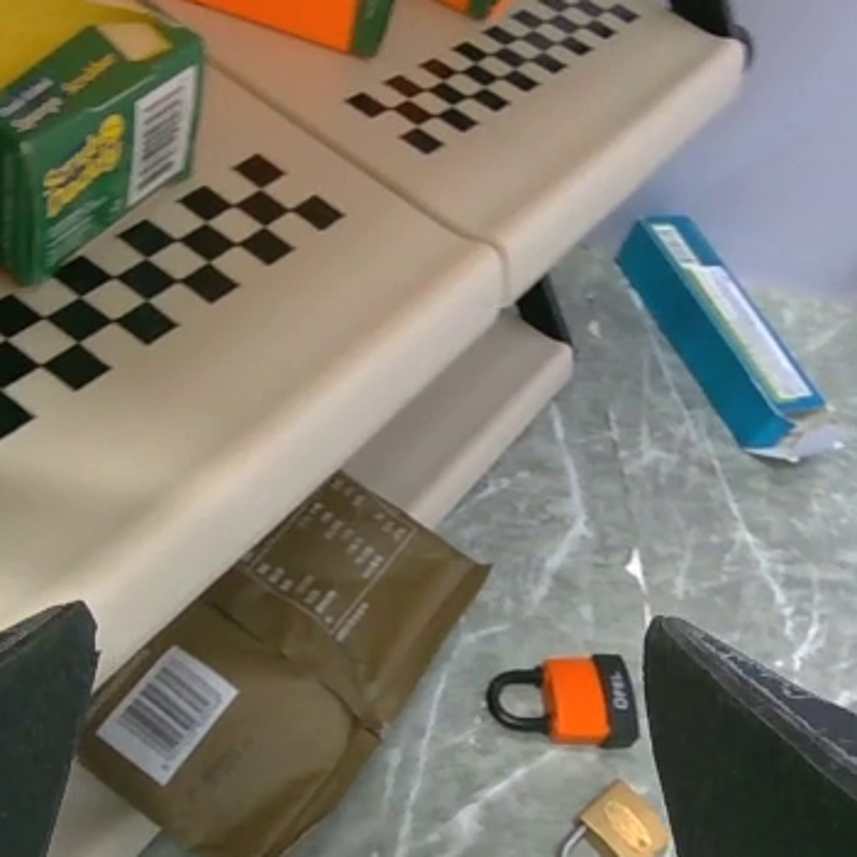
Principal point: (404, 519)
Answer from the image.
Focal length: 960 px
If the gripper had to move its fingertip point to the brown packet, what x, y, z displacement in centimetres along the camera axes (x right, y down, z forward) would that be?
[-4.7, 5.6, 24.0]
